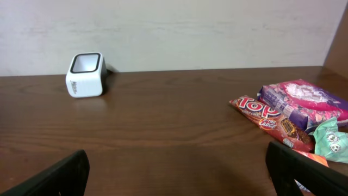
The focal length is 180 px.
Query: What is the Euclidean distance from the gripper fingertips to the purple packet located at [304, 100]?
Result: 347 millimetres
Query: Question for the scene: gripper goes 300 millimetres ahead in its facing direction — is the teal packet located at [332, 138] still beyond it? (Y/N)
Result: N
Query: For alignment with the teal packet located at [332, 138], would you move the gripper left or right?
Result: right
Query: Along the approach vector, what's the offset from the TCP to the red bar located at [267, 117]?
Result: 225 millimetres
